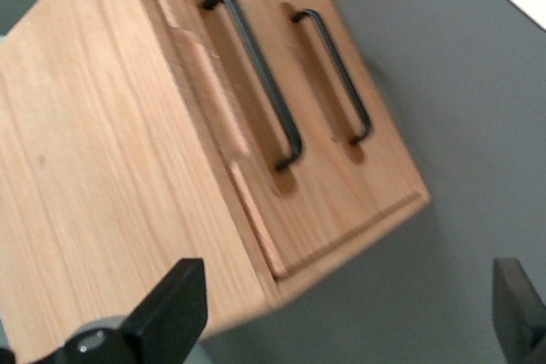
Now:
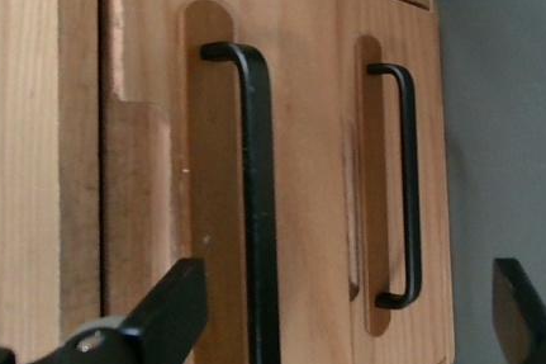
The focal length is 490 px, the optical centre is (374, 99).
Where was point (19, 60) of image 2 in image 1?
[121, 30]
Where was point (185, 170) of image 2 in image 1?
[216, 56]
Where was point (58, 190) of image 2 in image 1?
[166, 64]
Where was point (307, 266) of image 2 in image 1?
[297, 115]
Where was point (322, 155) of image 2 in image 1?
[282, 61]
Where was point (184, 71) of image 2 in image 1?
[197, 15]
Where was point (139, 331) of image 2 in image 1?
on the gripper
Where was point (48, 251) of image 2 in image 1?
[171, 94]
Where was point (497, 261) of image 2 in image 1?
on the gripper
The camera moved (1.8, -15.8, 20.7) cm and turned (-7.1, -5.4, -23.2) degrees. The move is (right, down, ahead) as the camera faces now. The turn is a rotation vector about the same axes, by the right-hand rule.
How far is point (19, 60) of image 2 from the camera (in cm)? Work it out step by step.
Same point in image 1: (121, 30)
Lens distortion: small
With the camera's turn undone = (121, 30) rotated by (7.1, 5.4, 23.2) degrees = (226, -114)
Disparity in x = 226 − 19 = 207 px
Pixels from centre = 226 − 374 = -148 px
Depth = (focal length × move right − pixels from centre × move ahead) ÷ disparity = (490 × 1.8 − (-148) × 20.7) ÷ 207 = (882 − (-3063.6)) ÷ 207 = 3945.6 ÷ 207 = 19.1 cm
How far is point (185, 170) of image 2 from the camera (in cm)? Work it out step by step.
Same point in image 1: (216, 56)
Lens distortion: small
With the camera's turn undone = (216, 56) rotated by (7.1, 5.4, 23.2) degrees = (303, -53)
Disparity in y = -53 − 170 = -223 px
Pixels from centre = -53 − 99 = -152 px
Depth = (focal length × move down − pixels from centre × move ahead) ÷ disparity = (490 × (-15.8) − (-152) × 20.7) ÷ (-223) = (-7742 − (-3146.4)) ÷ (-223) = -4595.6 ÷ (-223) = 20.6 cm
